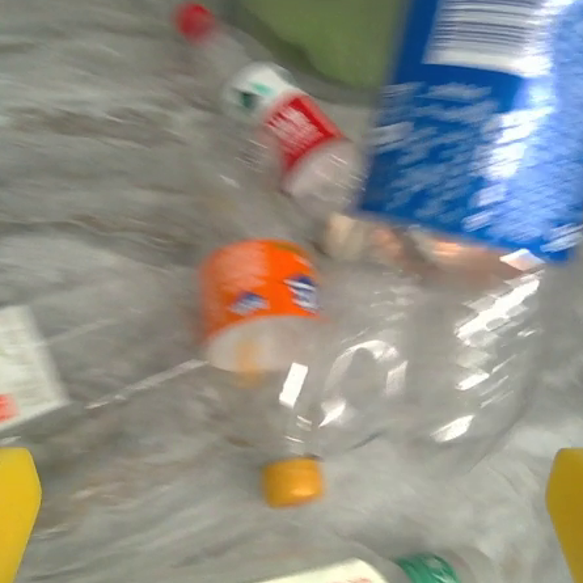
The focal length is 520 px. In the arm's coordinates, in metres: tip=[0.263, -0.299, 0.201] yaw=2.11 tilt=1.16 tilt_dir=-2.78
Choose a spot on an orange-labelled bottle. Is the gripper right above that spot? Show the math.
Orange-labelled bottle: at (258, 304)
Where the gripper would land: below the picture
Gap right in the picture ~ 0.029 m
Gap up in the picture ~ 0.126 m
Picture right, in the arm's axes = (cos(yaw), sin(yaw)) = (cos(2.11), sin(2.11)) = (-0.513, 0.858)
Picture up, in the arm's axes = (-sin(yaw), cos(yaw)) = (-0.858, -0.513)
Move = gap right * picture right + gap up * picture up = 0.029 * (-0.513, 0.858) + 0.126 * (-0.858, -0.513) = (-0.123, -0.040) m
New position = tip + move = (0.263, -0.299) + (-0.123, -0.040) = (0.140, -0.339) m
Distance to move = sqrt((-0.123)**2 + (-0.040)**2) = 0.129 m
Lined up (within 0.02 m)? 0.129 >= 0.02, so no
